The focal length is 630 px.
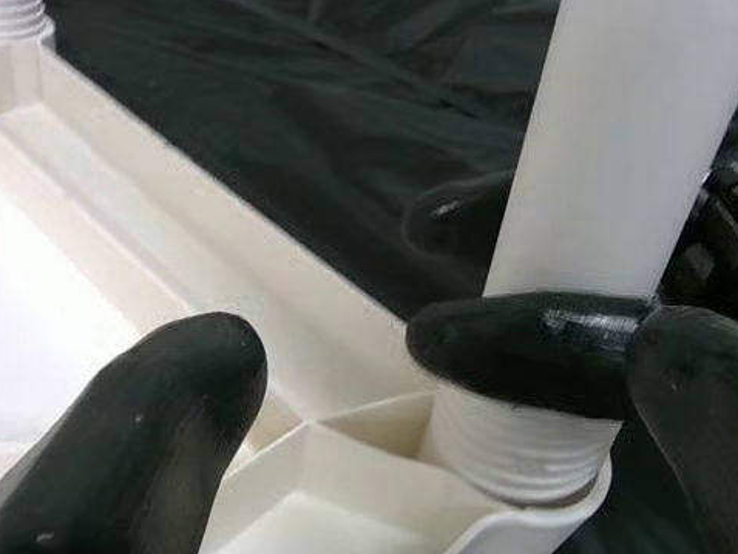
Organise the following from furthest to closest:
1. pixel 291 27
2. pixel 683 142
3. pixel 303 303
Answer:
pixel 291 27, pixel 303 303, pixel 683 142

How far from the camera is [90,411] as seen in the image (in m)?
0.07

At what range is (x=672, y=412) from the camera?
83mm

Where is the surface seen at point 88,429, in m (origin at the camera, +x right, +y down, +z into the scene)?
(-0.028, 0.015, 0.064)

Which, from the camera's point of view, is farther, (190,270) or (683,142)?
(190,270)

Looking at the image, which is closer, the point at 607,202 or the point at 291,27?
the point at 607,202

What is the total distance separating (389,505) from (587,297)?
0.278ft

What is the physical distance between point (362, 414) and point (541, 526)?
0.200 feet

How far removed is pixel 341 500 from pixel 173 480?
128 millimetres

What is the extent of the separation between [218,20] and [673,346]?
1.650 feet

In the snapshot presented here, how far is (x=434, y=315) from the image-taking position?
0.482 feet

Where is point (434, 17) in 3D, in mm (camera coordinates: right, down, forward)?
(61, -238, 584)

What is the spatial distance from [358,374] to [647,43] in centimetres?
14.7

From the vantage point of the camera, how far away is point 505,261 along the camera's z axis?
159 millimetres

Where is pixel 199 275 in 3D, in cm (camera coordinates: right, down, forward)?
(-6.8, -0.1, 26.2)

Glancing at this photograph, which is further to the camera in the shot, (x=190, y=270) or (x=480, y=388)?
(x=190, y=270)

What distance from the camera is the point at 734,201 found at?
15.3cm

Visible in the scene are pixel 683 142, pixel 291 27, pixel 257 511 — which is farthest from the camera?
pixel 291 27

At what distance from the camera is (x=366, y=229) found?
0.32 meters

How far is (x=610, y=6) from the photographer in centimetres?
12.1

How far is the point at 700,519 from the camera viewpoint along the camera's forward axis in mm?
79

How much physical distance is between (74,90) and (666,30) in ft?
0.92

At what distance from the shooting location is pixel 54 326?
0.752 ft
